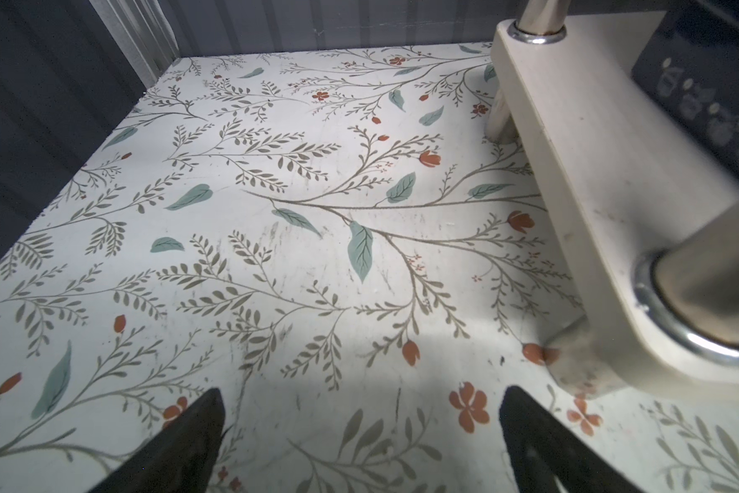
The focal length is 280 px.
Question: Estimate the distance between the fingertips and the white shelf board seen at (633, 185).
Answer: 115 mm

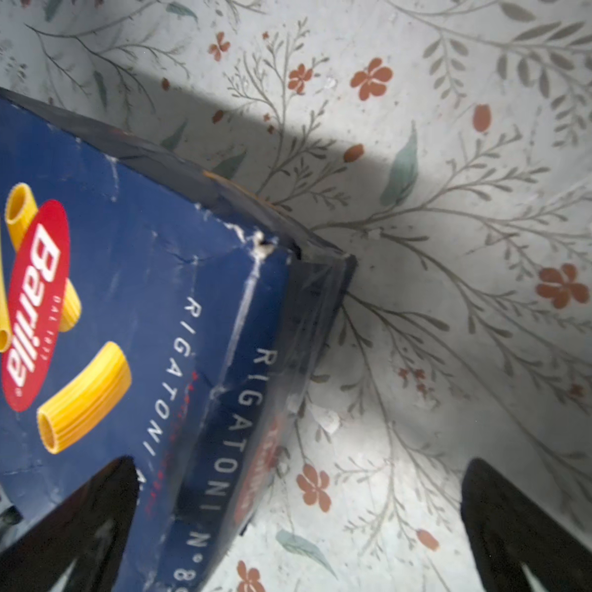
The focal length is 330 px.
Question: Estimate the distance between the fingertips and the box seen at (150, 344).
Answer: 58 mm

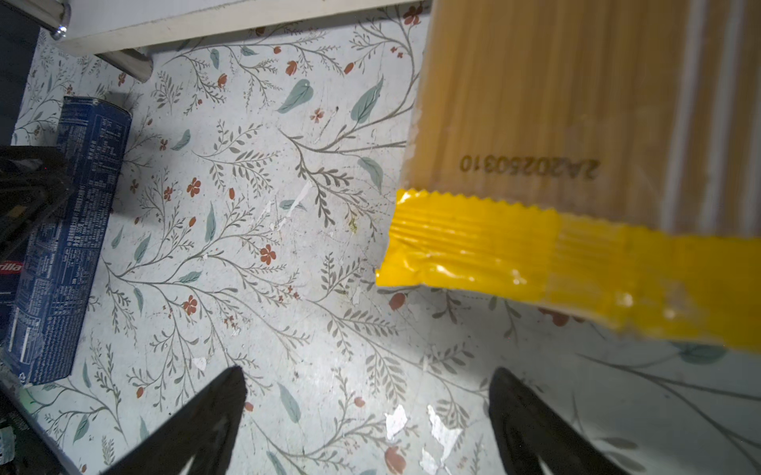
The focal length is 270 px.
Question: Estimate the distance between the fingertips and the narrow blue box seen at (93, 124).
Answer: 352 mm

